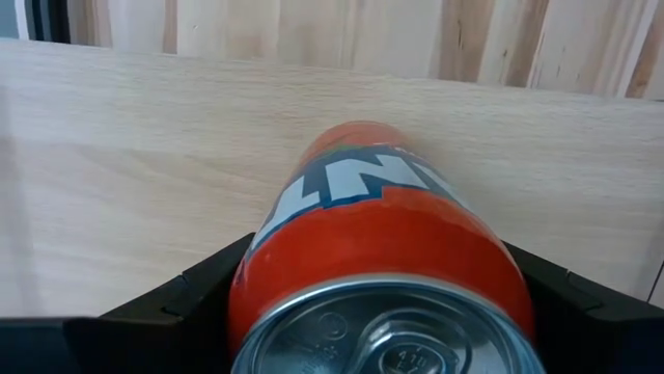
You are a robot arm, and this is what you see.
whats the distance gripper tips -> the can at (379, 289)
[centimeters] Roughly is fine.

roughly 6 cm

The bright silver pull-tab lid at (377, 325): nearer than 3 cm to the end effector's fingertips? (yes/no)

no

